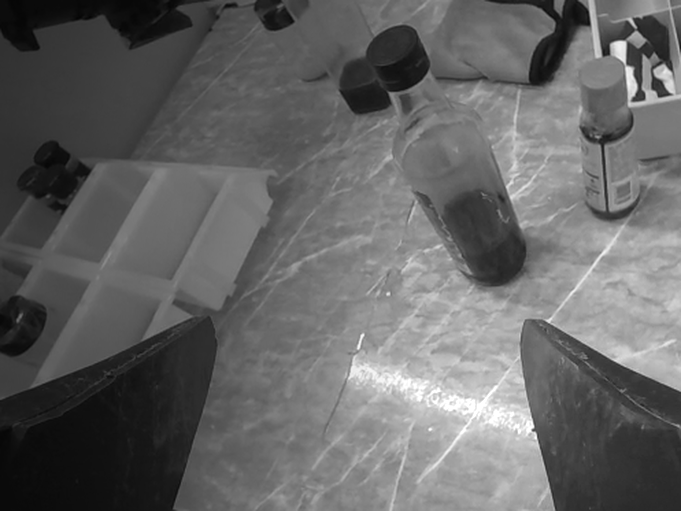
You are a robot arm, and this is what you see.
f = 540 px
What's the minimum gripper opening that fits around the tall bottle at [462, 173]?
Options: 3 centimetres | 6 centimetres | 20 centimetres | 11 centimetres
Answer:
6 centimetres
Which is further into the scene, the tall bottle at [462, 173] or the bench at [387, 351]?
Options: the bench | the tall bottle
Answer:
the bench
